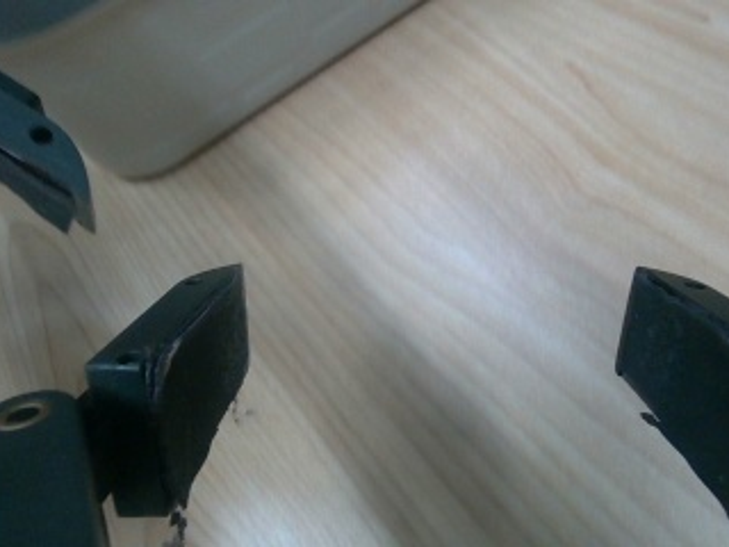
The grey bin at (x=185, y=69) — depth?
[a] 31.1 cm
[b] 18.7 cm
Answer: b
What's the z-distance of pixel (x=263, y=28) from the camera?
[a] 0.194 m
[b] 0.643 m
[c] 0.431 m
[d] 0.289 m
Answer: a
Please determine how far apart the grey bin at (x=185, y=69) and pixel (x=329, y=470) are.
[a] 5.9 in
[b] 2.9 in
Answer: a
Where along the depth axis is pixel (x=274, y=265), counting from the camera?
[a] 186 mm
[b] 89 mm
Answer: a
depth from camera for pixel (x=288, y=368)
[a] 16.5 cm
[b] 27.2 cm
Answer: a
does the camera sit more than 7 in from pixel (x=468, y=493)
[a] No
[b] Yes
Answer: a
